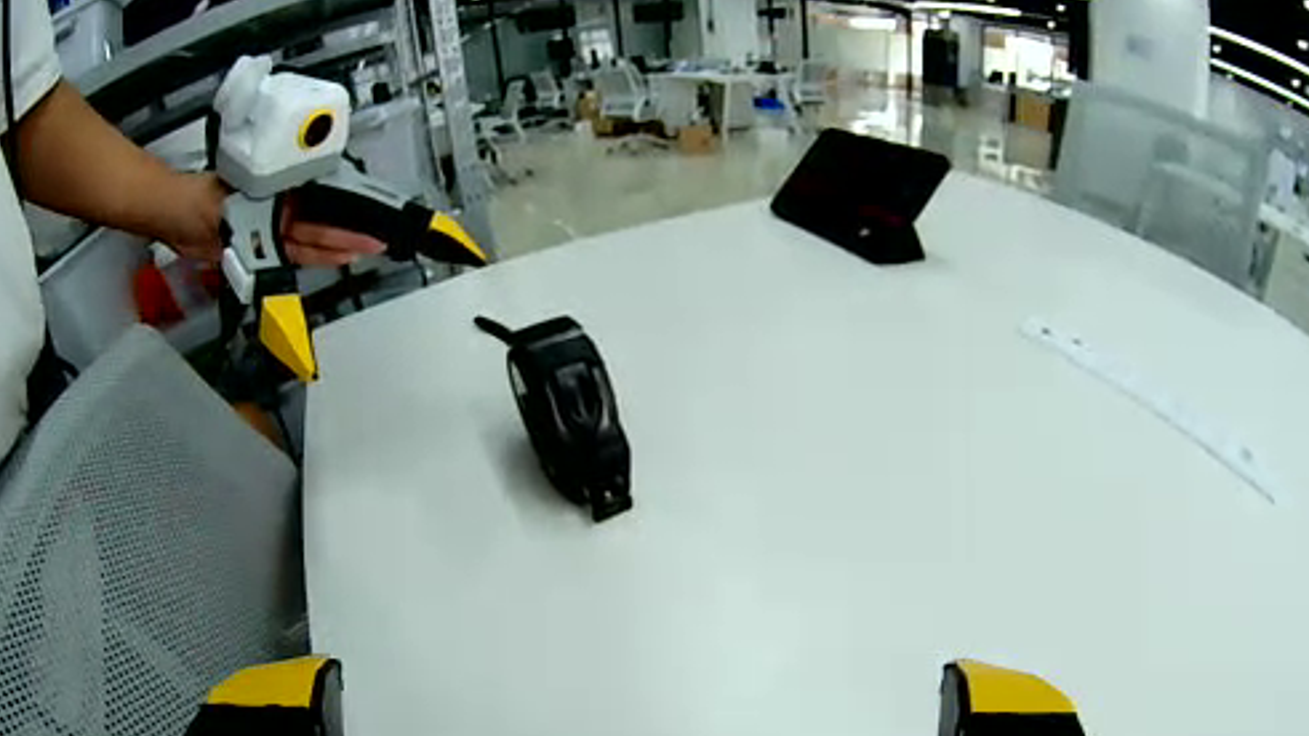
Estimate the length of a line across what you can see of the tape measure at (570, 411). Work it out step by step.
Real size ≈ 11.2 cm
Opposite edges: (531, 325), (617, 515)
Size in the image = √((617 - 531)² + (515 - 325)²) = 209 px
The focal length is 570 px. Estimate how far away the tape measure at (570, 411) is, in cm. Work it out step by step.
Depth = focal length × real size / size in the image = 570 × 11.2 / 209 = 30.5 cm
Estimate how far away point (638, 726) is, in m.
0.196
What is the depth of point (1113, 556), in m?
0.220
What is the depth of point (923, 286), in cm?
48.8
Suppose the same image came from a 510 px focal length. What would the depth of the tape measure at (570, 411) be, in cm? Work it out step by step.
Depth = focal length × real size / size in the image = 510 × 11.2 / 209 = 27.3 cm
